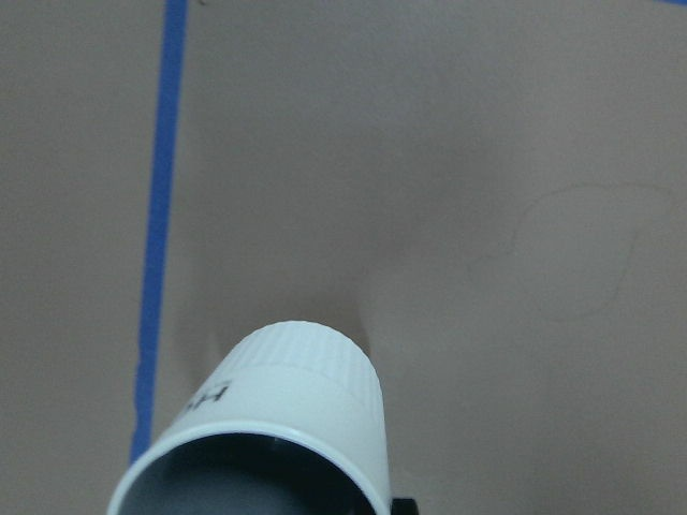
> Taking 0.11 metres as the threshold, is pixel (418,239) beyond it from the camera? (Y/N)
Y
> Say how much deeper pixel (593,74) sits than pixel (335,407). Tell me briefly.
0.087 metres farther.
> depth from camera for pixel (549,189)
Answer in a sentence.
It's 0.255 metres away.
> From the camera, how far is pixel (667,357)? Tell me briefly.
Estimated at 0.269 metres.
